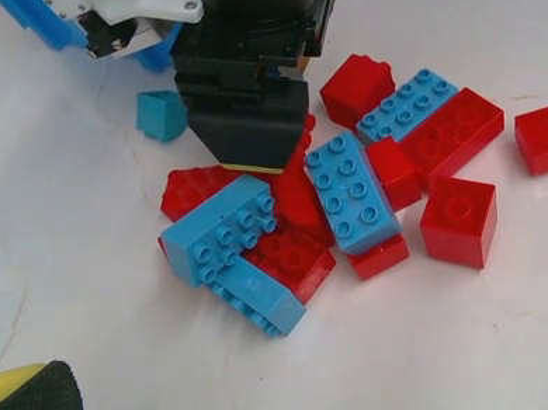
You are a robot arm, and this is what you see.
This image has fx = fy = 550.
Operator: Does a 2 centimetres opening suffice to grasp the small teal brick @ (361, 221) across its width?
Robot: no
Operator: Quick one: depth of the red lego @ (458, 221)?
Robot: 0.279 metres
